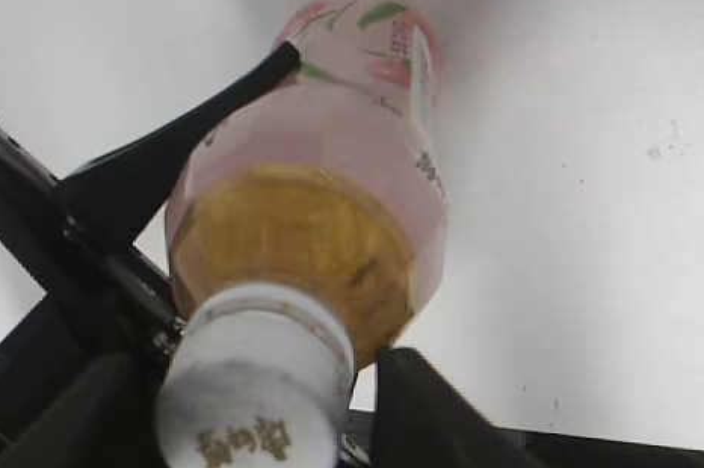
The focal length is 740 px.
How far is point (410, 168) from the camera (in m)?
0.146
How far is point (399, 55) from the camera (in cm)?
22.0
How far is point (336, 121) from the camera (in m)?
0.147
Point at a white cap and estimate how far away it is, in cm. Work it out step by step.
Location: (251, 408)
Opposite edges: (167, 377), (344, 414)
Apparent size = √((344 - 167)² + (414 - 377)²) = 181 px
Actual size ≈ 2.6 cm
Distance from the camera = focal length · actual size / apparent size = 740 · 2.6 / 181 = 10.6 cm
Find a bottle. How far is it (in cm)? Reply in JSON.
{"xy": [305, 212], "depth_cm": 12.8}
